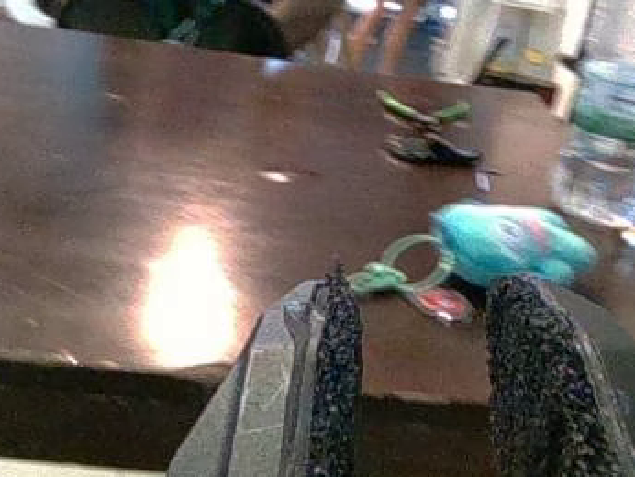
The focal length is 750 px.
What distance is there between the spot at column 560, row 422 and the table located at column 43, row 221?
Answer:
Roughly 42.6 cm in a straight line.
Please estimate how far the spot at column 96, row 241 lies from the spot at column 274, row 252.
Answer:
Approximately 10.3 cm.
Range to the table located at column 43, row 221?
Answer:
Roughly 45.7 cm.
The spot at column 175, row 354 and the spot at column 558, row 433: which is further from the camera?
Answer:
That's the spot at column 175, row 354.
Depth-wise, how much farther is the spot at column 479, row 127 than the spot at column 560, row 422?
Answer:
Depth difference is 70.2 cm.
Any idea how far the spot at column 558, row 433 is from the spot at column 175, row 354?
Answer:
About 28.3 cm, straight-line.
how far away is the spot at column 274, row 252 from the camera in this shot
Answer:
It's about 45.1 cm away.
